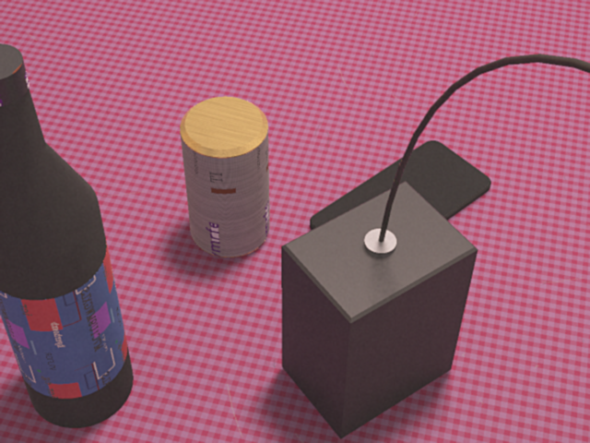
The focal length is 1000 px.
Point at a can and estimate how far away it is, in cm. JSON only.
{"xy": [227, 175], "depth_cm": 74.1}
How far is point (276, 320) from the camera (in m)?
0.775
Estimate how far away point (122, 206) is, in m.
0.854
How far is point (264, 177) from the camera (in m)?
0.769
